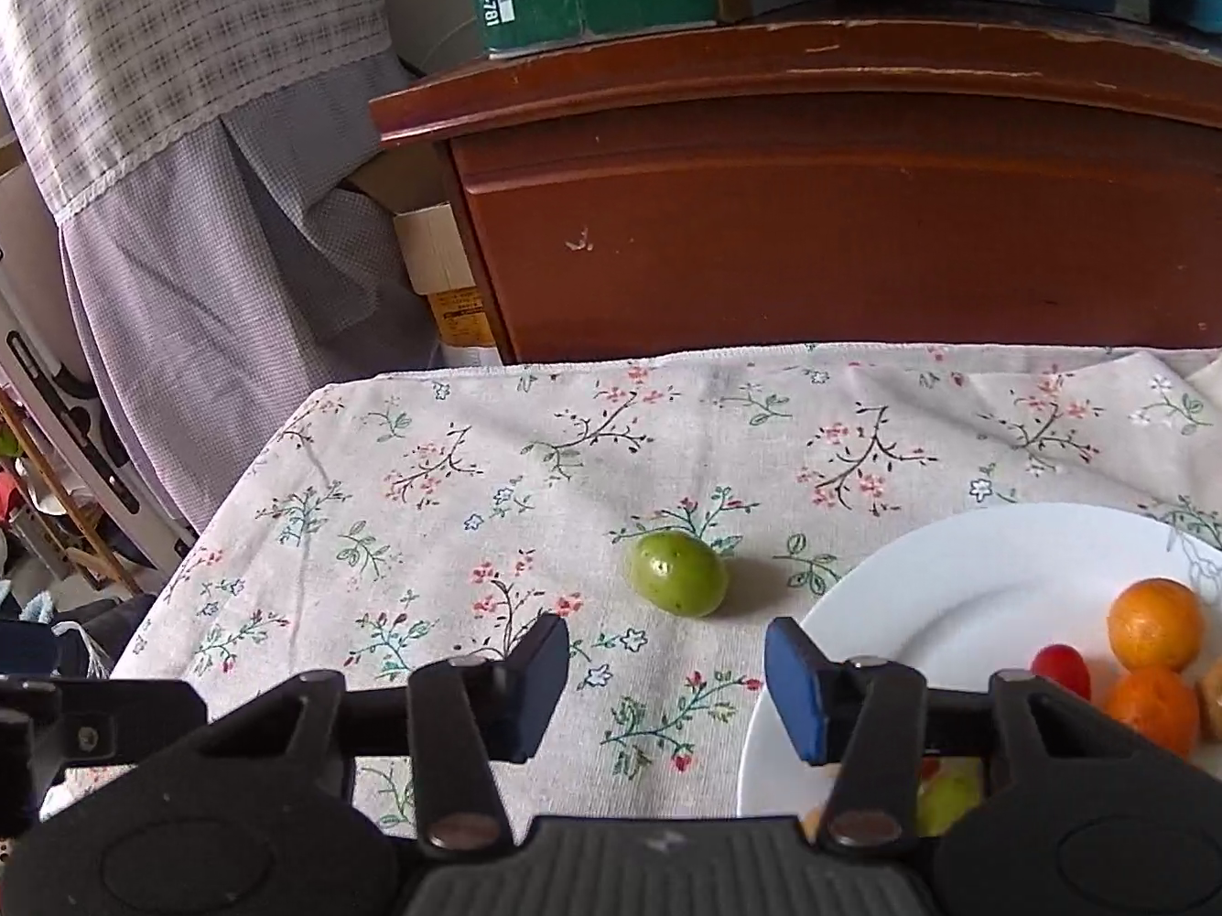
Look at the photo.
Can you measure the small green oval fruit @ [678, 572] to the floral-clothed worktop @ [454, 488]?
14 centimetres
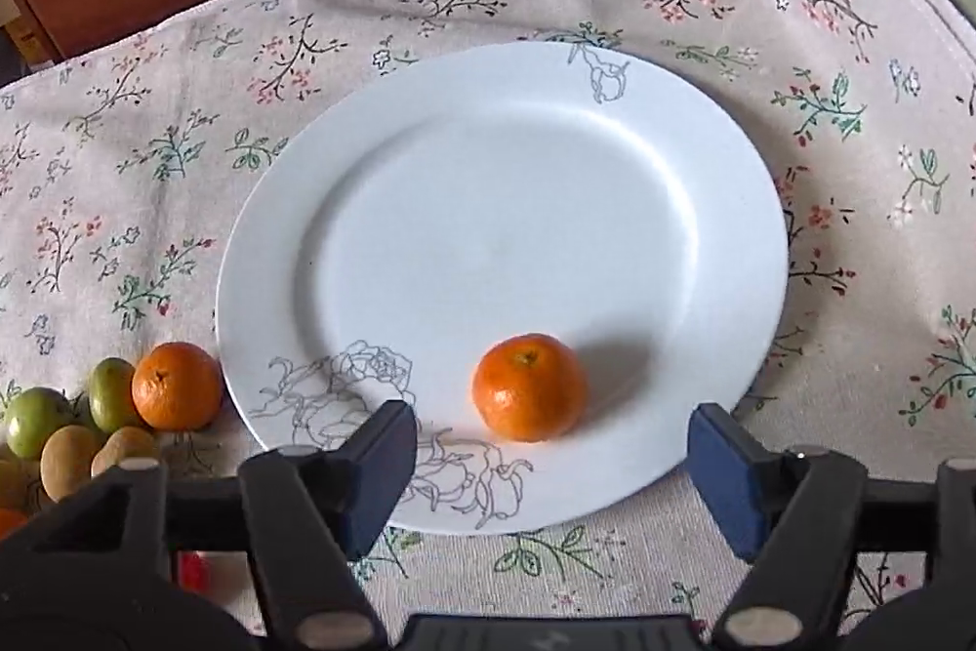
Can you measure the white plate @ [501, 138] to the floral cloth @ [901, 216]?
16 centimetres
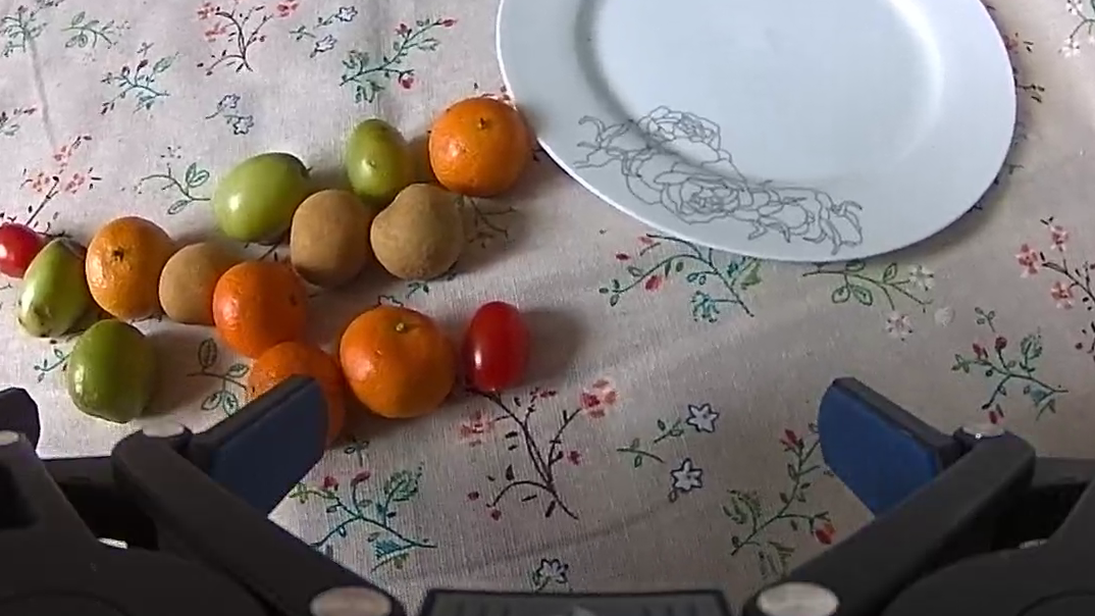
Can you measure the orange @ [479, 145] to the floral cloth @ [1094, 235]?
23 centimetres
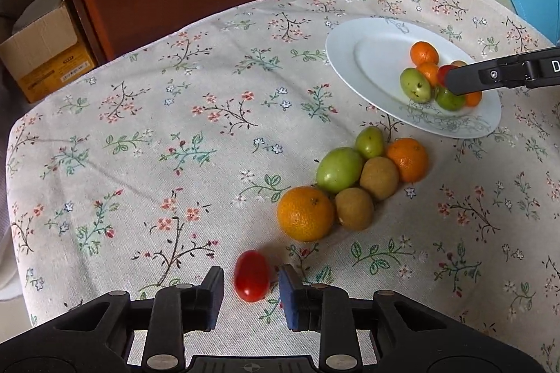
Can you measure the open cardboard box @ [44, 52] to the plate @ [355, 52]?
42 centimetres
